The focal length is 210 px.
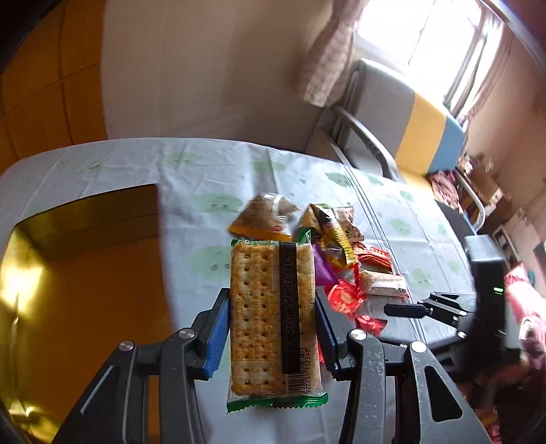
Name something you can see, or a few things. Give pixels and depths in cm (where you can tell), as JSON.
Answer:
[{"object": "gold box", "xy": [85, 273]}, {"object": "cracker pack", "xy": [273, 314], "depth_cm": 10.4}]

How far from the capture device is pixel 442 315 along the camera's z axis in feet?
0.56

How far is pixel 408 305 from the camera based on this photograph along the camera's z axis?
0.22m

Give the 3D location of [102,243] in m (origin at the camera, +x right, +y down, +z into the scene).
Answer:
(-0.223, 0.006, 0.213)

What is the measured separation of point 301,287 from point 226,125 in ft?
4.30

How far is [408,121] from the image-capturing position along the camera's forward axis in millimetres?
887

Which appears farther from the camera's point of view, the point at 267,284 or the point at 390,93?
the point at 390,93

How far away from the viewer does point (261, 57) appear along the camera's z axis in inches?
32.32

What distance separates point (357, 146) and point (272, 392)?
1166mm

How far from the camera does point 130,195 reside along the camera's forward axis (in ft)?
0.71

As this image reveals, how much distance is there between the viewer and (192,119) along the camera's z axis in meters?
1.08

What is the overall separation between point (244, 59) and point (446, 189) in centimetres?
152.1

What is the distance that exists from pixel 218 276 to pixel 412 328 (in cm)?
29.0

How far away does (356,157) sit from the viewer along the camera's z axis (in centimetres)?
96.2

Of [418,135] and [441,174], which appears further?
[441,174]

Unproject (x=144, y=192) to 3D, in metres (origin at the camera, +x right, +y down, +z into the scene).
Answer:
(-0.155, -0.057, 0.221)

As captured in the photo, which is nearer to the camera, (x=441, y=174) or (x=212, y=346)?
(x=212, y=346)

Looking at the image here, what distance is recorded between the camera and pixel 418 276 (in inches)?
12.50
